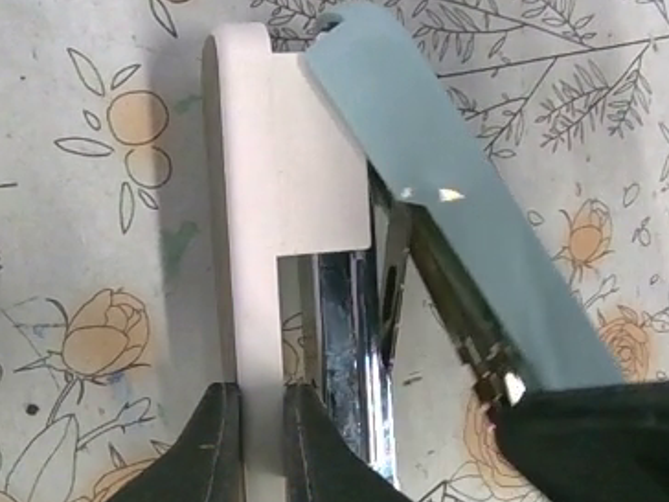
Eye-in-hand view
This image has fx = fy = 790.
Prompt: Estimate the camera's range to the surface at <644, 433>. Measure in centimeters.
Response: ~13.0 centimeters

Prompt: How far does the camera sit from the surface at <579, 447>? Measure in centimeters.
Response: ~14.3 centimeters

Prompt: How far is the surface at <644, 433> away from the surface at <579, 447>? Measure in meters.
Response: ~0.015 meters

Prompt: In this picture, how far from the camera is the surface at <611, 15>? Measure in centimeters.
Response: ~23.4 centimeters

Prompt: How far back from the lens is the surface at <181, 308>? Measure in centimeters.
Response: ~16.4 centimeters

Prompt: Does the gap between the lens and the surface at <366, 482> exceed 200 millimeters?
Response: no

